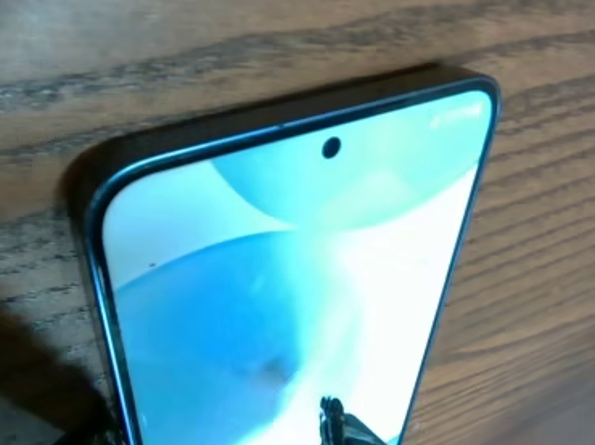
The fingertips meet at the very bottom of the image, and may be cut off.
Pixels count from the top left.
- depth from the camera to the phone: 79 mm
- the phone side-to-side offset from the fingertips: right: 8 mm
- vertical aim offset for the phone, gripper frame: up: 42 mm
